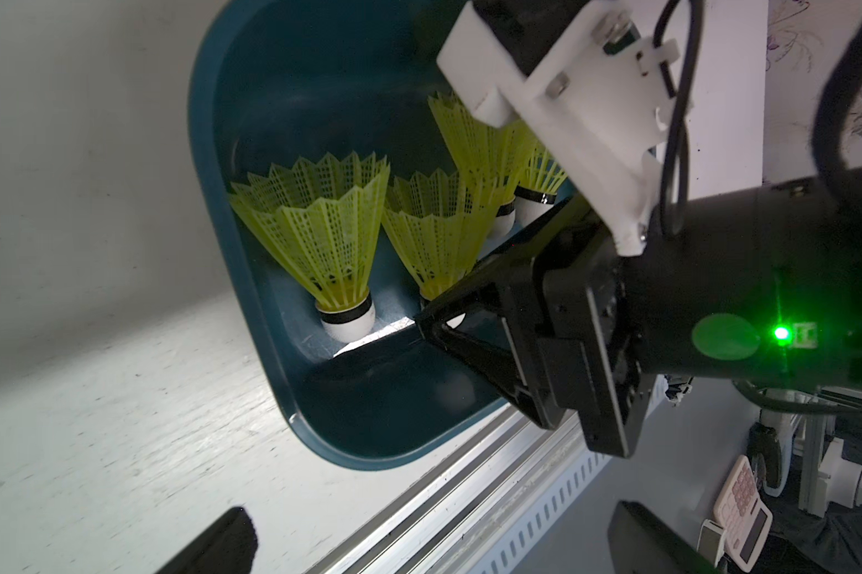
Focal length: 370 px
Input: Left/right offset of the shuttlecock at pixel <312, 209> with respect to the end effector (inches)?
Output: Approximately 1.7 inches left.
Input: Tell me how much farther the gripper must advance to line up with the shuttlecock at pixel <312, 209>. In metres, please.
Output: Estimated 0.071 metres.
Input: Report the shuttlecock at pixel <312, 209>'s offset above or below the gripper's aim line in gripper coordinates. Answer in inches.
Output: You'd move 2.3 inches up.
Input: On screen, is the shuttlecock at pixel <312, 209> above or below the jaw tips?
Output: The shuttlecock at pixel <312, 209> appears above the jaw tips in the photo.
